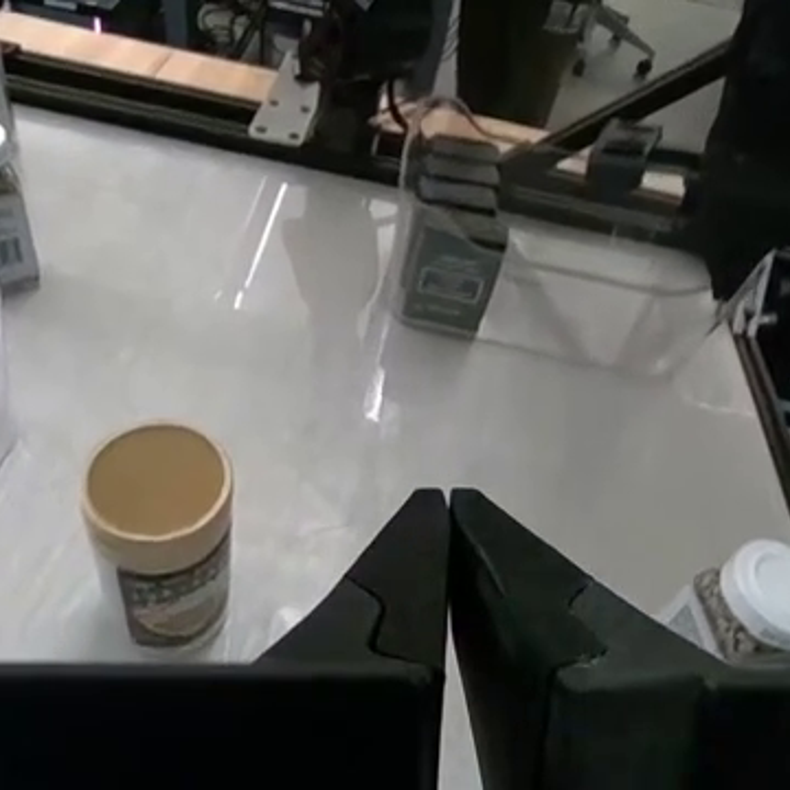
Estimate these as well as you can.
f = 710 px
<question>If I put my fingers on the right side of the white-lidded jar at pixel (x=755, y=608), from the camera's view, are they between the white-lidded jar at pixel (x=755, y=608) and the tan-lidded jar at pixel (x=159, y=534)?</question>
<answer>no</answer>
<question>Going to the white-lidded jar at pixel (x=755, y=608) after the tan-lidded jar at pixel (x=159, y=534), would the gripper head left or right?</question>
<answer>right</answer>
